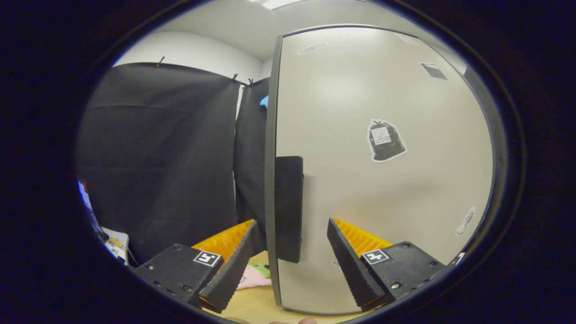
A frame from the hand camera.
Point (x=395, y=96) lies at roughly 11.2 centimetres from the camera.
The depth of point (x=348, y=217) is 13.6 centimetres.
From point (x=354, y=247) to point (x=365, y=227) it is 5.1 centimetres.
From the viewpoint of this photo, point (x=290, y=126) is 17.6 centimetres away.
The direct distance between point (x=395, y=96) and point (x=290, y=126) works out to 14.1 centimetres.
Point (x=219, y=236) sits 10.2 centimetres from the camera.
In the real scene, point (x=326, y=198) and point (x=348, y=217) are separated by 3.5 centimetres, point to point.
The range from the camera to point (x=365, y=227) is 12.6 centimetres.
